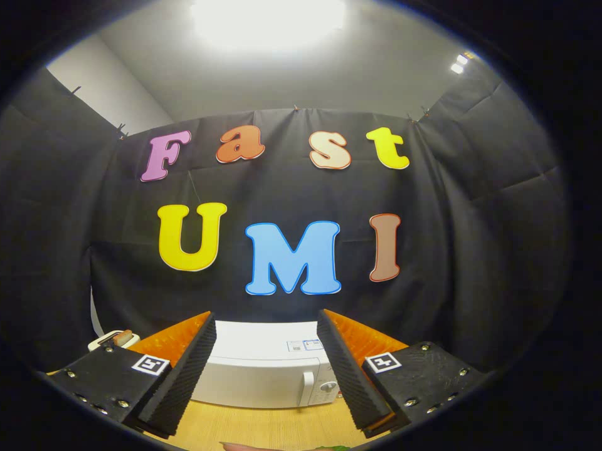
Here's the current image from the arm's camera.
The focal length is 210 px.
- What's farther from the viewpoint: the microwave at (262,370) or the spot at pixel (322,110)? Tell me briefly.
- the spot at pixel (322,110)
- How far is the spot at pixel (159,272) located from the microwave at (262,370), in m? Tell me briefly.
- About 0.607 meters apart.
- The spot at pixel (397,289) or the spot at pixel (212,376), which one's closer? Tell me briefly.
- The spot at pixel (212,376) is nearer the lens.
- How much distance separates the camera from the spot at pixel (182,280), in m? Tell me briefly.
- The depth is 0.662 meters.
